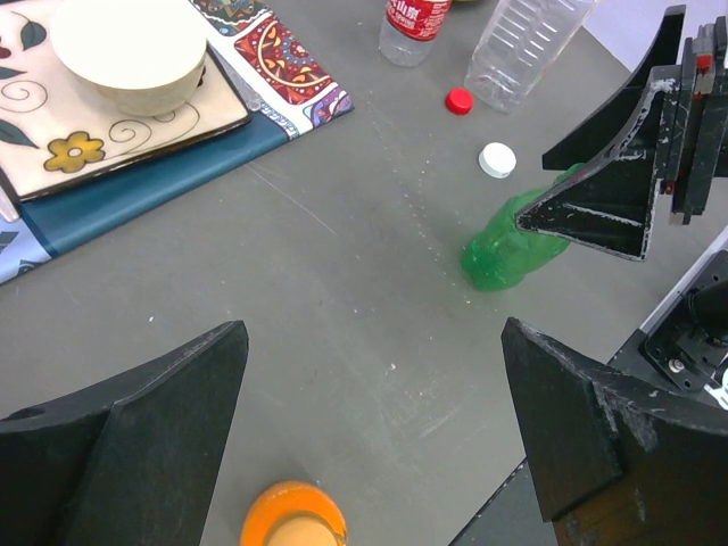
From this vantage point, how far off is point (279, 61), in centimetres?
Around 47.8 cm
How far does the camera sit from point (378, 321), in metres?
Around 0.401 m
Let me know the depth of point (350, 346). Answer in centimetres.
Around 38.6 cm
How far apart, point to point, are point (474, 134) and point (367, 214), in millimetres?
Around 176 mm
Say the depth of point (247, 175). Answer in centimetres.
Around 42.5 cm
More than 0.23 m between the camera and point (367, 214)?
Yes
